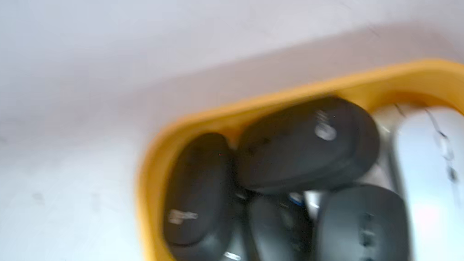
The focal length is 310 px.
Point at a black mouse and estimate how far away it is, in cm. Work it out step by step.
Location: (362, 229)
Edges: (312, 254), (409, 254)
Span in pixels = 409 − 312 = 97 px
Real span ≈ 6.1 cm
Depth = focal length × real span ÷ span in pixels = 310 × 6.1 ÷ 97 = 19.5 cm
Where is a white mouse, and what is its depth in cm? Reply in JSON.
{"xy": [444, 183], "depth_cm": 20.0}
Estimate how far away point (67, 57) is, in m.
0.286
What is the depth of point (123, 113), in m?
0.279
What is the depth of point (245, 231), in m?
0.219
